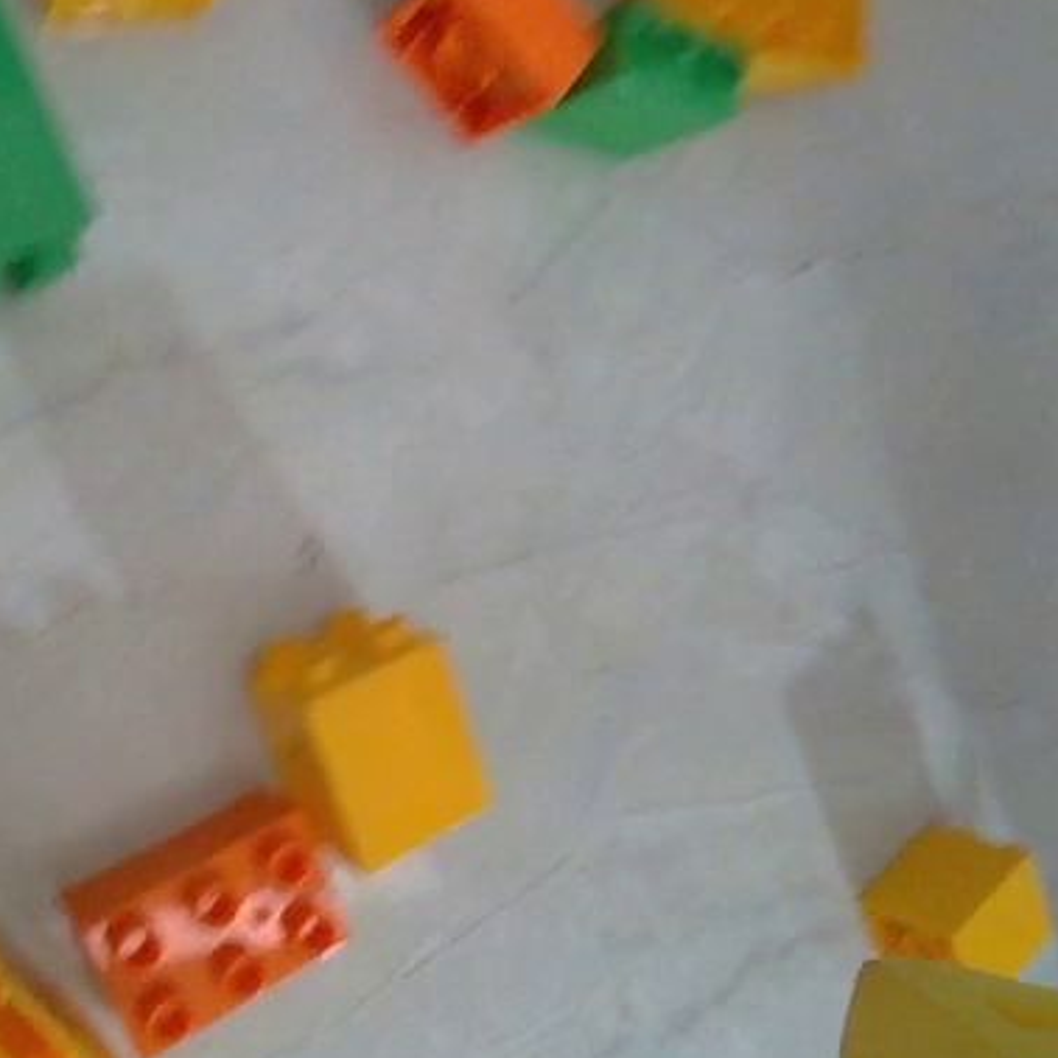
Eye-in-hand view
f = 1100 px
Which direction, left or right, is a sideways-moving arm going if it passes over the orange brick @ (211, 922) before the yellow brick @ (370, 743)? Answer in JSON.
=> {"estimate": "right"}
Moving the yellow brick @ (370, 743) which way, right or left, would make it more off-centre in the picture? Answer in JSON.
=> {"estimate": "left"}
